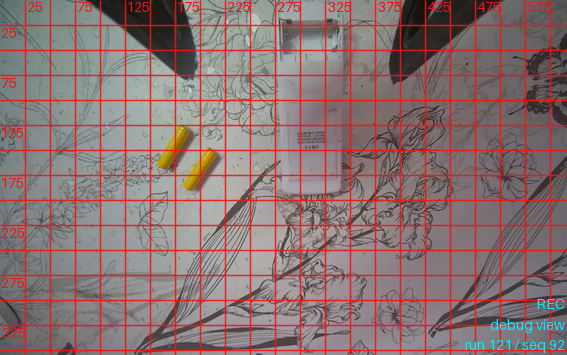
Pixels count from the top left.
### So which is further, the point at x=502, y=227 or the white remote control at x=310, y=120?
point at x=502, y=227

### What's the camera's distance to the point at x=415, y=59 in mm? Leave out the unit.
80

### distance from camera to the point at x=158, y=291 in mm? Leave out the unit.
221

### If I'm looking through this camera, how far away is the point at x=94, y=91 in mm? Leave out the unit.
186

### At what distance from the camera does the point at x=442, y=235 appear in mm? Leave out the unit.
206

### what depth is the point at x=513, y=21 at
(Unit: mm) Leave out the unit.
172

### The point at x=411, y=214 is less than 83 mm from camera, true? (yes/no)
No.

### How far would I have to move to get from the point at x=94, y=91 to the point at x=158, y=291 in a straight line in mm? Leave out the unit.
198

